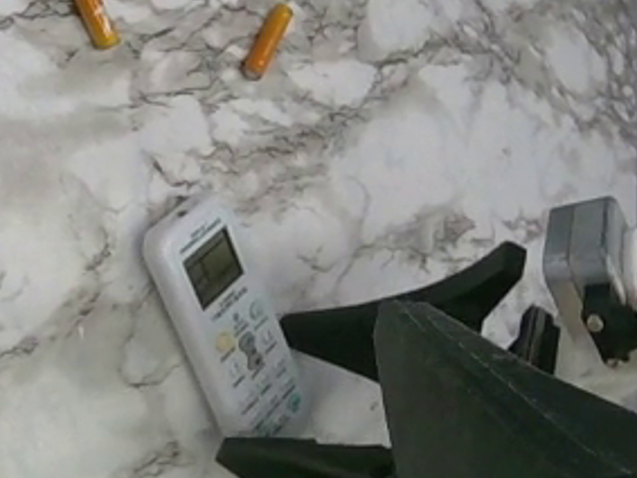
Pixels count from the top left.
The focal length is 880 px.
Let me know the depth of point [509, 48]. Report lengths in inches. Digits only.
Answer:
25.3
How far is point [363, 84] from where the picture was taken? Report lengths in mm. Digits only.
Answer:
503
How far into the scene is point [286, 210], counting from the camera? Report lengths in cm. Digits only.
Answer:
45.4
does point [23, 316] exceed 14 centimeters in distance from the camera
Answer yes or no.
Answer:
Yes.
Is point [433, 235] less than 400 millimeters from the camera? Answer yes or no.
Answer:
No.
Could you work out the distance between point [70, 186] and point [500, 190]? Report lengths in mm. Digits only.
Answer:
366
